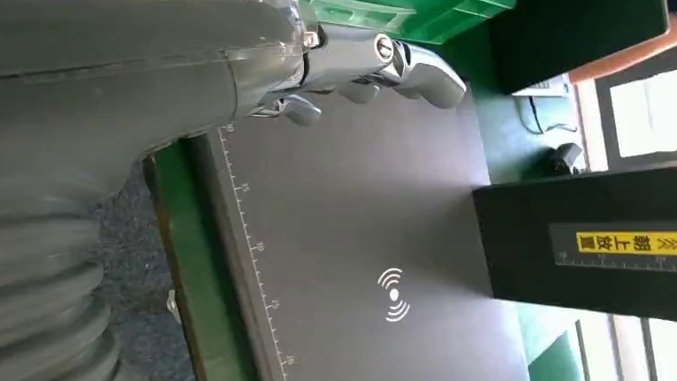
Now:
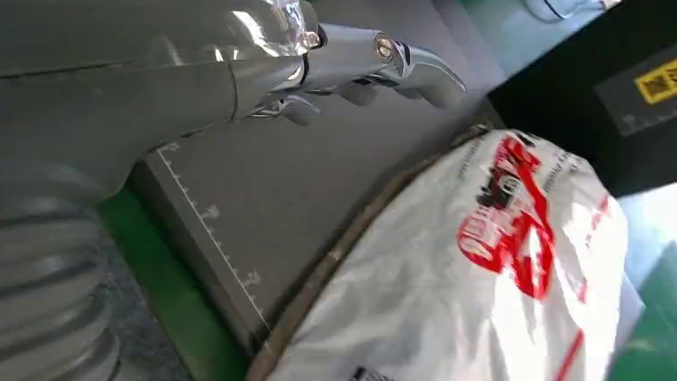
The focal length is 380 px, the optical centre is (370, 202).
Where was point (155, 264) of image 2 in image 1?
[200, 270]
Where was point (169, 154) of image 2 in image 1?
[241, 192]
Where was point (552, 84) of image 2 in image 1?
[522, 207]
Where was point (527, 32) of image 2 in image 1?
[515, 138]
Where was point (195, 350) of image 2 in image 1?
[213, 344]
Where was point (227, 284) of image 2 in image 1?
[257, 304]
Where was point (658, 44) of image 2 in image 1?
[598, 217]
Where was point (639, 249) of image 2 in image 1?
[539, 334]
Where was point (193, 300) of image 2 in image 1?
[221, 305]
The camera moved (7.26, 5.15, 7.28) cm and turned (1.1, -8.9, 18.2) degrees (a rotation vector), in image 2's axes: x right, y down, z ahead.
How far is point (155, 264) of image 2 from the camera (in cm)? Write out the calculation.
Same point in image 1: (200, 270)
Lens distortion: small
With the camera's turn undone = (200, 270) rotated by (-1.1, 8.9, -18.2) degrees = (294, 312)
Shift in x = 294 - 155 = 139 px
Pixels from centre = 294 - 370 = -76 px
Depth = (focal length * move right - pixels from centre * move ahead) / shift = (380 * 7.26 - (-76) * 7.28) / 139 = (2758.8 - (-553.28)) / 139 = 3312.08 / 139 = 23.8 cm
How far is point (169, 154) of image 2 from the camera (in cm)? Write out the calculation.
Same point in image 1: (241, 192)
Lens distortion: small
With the camera's turn undone = (241, 192) rotated by (-1.1, 8.9, -18.2) degrees = (307, 230)
Shift in x = 307 - 169 = 138 px
Pixels from centre = 307 - 370 = -63 px
Depth = (focal length * move right - pixels from centre * move ahead) / shift = (380 * 7.26 - (-63) * 7.28) / 138 = (2758.8 - (-458.64)) / 138 = 3217.44 / 138 = 23.3 cm
